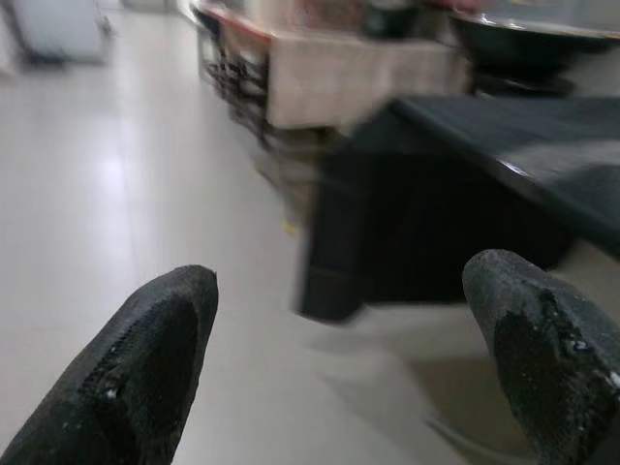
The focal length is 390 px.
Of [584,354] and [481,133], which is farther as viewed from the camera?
[481,133]

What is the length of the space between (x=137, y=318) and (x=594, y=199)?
39.2 centimetres

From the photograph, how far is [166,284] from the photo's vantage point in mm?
90

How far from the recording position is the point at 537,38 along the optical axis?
0.90 metres

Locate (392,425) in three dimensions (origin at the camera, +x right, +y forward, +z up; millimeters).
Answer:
(200, 941, -470)

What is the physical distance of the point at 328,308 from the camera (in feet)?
2.70

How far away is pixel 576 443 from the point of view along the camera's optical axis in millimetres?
62

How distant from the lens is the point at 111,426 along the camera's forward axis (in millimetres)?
60

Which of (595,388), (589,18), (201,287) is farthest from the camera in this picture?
(589,18)

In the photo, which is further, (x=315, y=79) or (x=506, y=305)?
(x=315, y=79)

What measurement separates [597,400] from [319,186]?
2.101 ft

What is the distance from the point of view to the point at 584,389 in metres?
0.06

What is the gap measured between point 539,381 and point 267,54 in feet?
3.75

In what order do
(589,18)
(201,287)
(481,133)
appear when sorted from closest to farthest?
1. (201,287)
2. (481,133)
3. (589,18)

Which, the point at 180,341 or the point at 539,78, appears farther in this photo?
the point at 539,78

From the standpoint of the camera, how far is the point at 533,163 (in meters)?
0.40

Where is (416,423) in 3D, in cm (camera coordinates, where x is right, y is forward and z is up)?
(25.8, 94.9, -47.0)

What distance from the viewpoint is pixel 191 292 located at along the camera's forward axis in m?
0.09

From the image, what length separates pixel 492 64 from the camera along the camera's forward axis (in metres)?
1.00

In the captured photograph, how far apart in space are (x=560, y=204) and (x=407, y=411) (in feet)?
2.58

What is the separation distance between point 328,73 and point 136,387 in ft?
3.72

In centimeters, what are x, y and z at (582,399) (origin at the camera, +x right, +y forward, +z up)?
(4.3, 6.1, -2.7)
